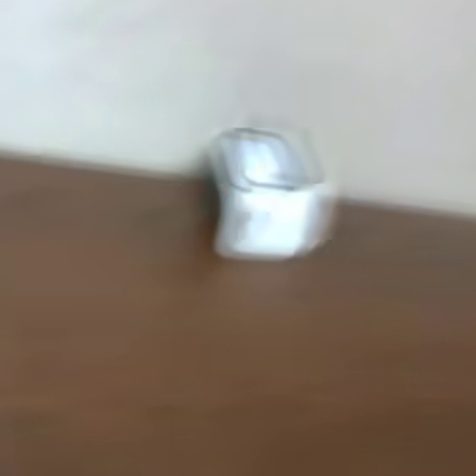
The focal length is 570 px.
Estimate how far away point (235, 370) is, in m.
0.39
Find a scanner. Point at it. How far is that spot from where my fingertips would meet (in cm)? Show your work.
Where the fingertips would meet: at (236, 421), depth ≈ 9.5 cm
Scanner: at (270, 191), depth ≈ 51.3 cm
Forward = object depth − fingertip depth = 51.3 − 9.5 = 41.8 cm
Right of the fingertips ≈ 2.6 cm
Down from the fingertips ≈ -5.9 cm
Distance = √(forward² + right² + down²) = √(41.8² + 2.6² + (-5.9)²) = 42.3 cm
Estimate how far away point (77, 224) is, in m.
0.49
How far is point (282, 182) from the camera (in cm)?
53.9
